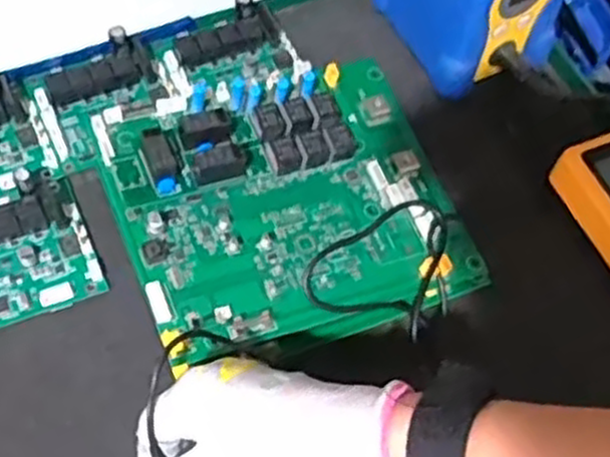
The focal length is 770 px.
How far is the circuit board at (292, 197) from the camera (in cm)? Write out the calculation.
Edges: (135, 268), (436, 173)
True span ≈ 19.3 cm
Span in pixels = √((436 - 135)² + (268 - 173)²) = 316 px
Distance from the camera = focal length · true span / span in pixels = 770 · 19.3 / 316 = 47.0 cm
